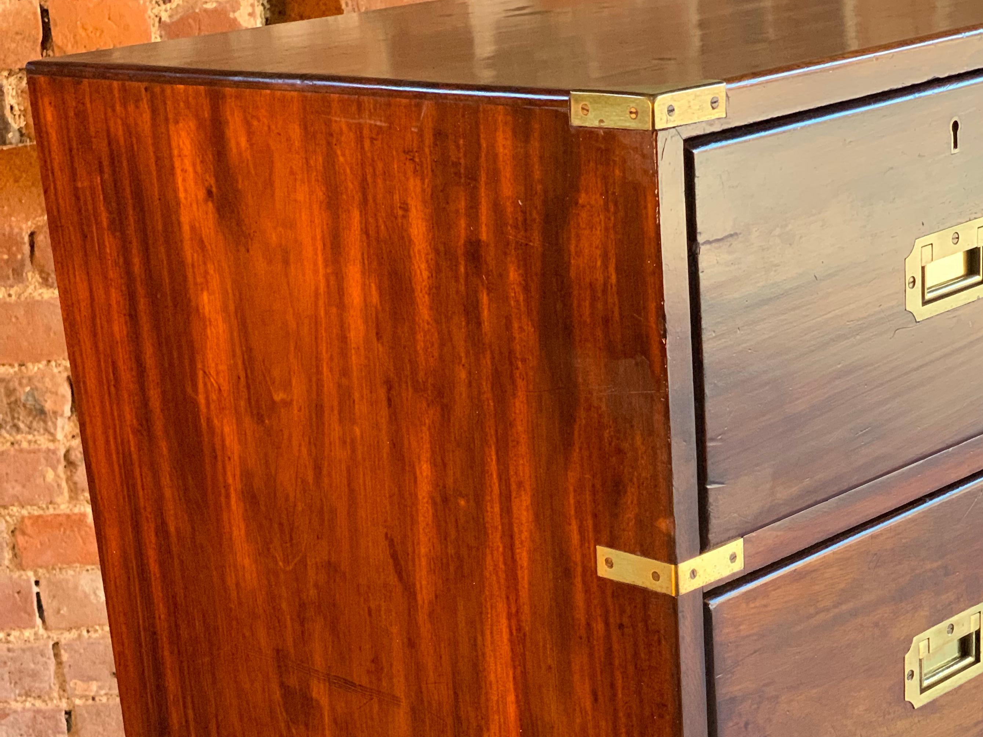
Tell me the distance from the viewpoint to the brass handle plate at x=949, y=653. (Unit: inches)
76.8 in
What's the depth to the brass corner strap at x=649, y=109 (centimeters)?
160.3 cm
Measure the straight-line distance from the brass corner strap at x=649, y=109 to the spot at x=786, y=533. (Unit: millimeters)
304 mm
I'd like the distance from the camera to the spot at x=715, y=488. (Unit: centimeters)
171.5 cm
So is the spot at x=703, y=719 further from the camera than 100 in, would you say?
no
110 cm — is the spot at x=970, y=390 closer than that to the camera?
no
